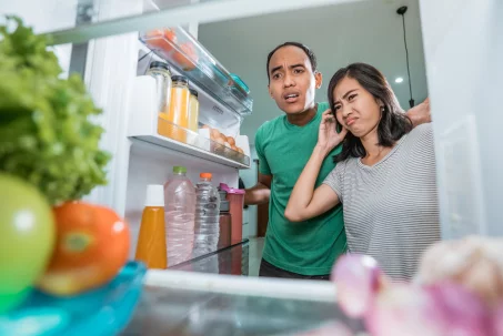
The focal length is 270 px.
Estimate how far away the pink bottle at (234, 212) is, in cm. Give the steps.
Endpoints: (223, 182), (235, 244)
True size ≈ 32.3 cm
Size in pixels = √((235 - 223)² + (244 - 182)²) = 63 px
Depth = focal length · true size / size in pixels = 270 · 32.3 / 63 = 138.4 cm
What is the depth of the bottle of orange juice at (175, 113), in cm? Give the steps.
Endpoints: (179, 75), (171, 138)
True size ≈ 20.5 cm
Size in pixels = √((179 - 171)² + (138 - 75)²) = 64 px
Depth = focal length · true size / size in pixels = 270 · 20.5 / 64 = 86.5 cm
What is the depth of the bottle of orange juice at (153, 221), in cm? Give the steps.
Endpoints: (151, 184), (151, 268)
True size ≈ 23.3 cm
Size in pixels = 268 - 184 = 84 px
Depth = focal length · true size / size in pixels = 270 · 23.3 / 84 = 74.9 cm
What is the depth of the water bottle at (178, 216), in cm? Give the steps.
Endpoints: (179, 166), (179, 263)
True size ≈ 36.7 cm
Size in pixels = 263 - 166 = 97 px
Depth = focal length · true size / size in pixels = 270 · 36.7 / 97 = 102.2 cm
